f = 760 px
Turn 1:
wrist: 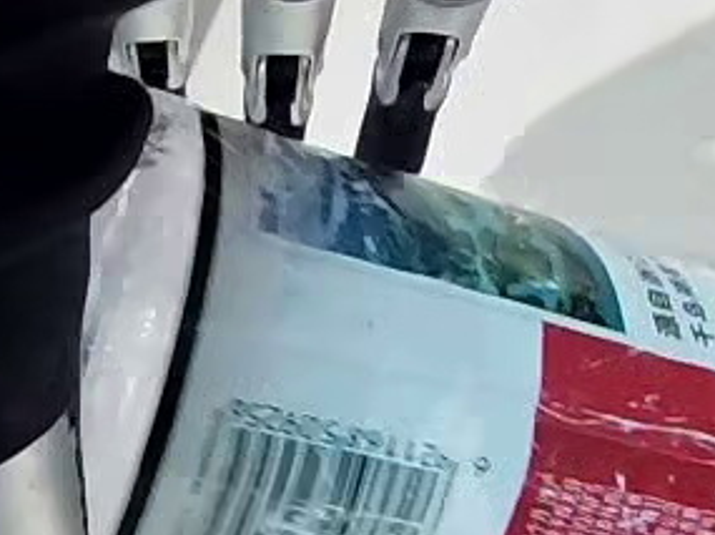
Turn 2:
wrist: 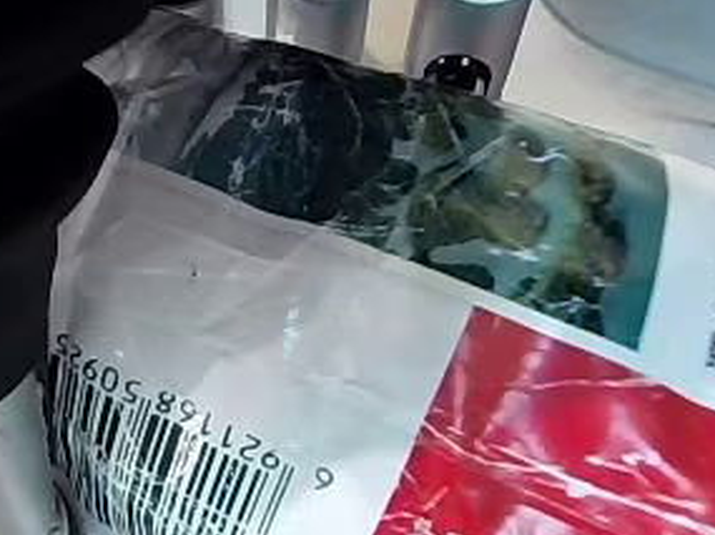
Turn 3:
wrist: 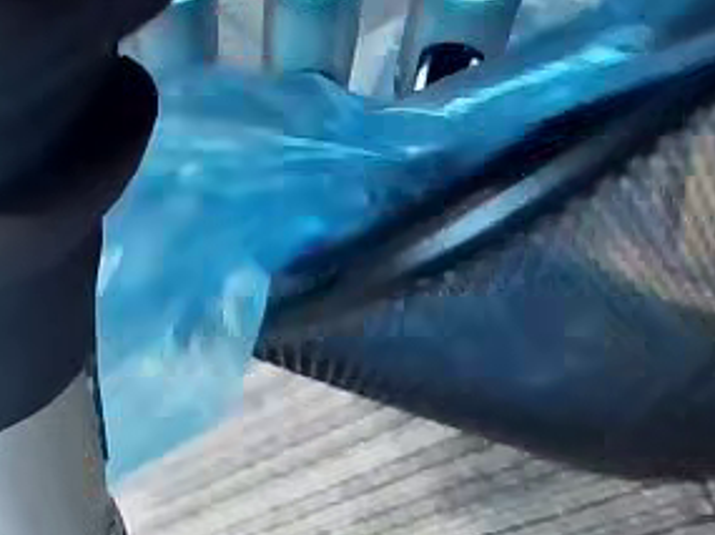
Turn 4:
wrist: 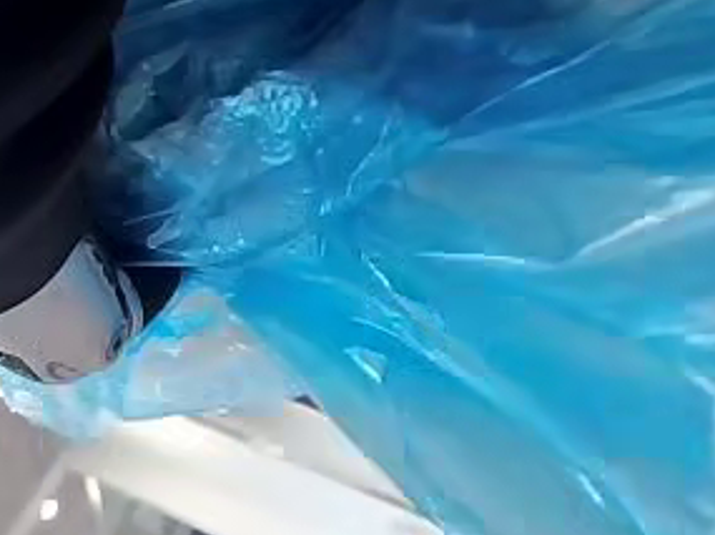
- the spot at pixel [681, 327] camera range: 3.9 inches
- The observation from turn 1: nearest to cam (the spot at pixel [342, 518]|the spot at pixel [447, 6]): the spot at pixel [342, 518]
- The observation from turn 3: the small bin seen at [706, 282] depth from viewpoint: 6.9 inches
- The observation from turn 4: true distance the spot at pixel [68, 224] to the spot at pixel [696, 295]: 2.9 inches
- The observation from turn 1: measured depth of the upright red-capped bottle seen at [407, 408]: 3.6 inches
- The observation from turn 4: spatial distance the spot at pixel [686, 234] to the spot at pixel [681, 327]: 0.4 inches
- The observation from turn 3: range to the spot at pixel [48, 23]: 1.7 inches
